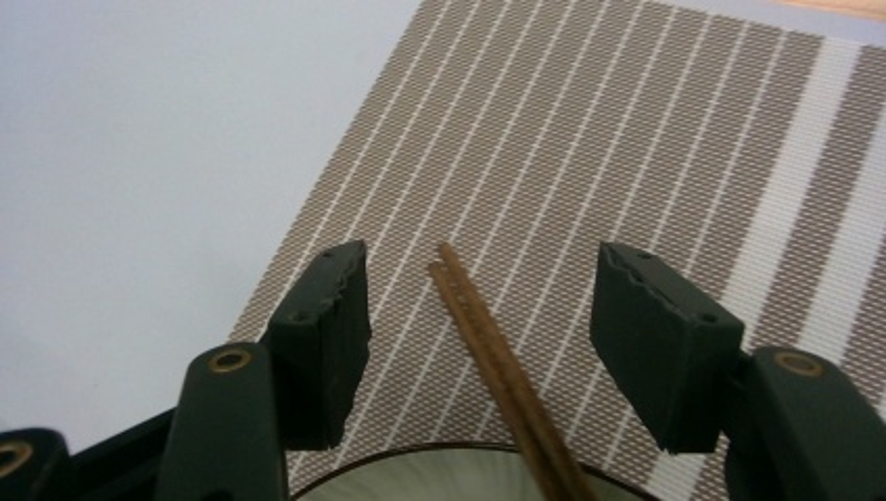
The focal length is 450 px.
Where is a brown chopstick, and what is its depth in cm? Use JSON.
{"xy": [571, 476], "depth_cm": 11.2}
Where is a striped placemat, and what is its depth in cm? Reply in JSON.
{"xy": [653, 126], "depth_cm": 16.3}
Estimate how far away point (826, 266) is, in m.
0.139
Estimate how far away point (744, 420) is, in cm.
6.5
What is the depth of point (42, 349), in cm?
19.3
